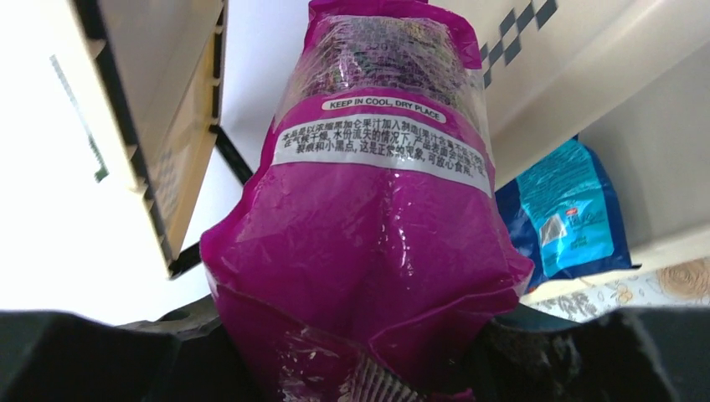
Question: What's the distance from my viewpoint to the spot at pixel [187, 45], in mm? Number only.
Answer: 301

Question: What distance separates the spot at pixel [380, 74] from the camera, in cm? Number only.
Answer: 9.6

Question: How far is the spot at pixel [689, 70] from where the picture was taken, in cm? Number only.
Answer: 29.7

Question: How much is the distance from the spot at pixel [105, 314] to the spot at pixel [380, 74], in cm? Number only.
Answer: 63.9

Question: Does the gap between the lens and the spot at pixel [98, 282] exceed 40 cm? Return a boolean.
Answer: true

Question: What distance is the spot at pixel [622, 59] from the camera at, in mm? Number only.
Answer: 134

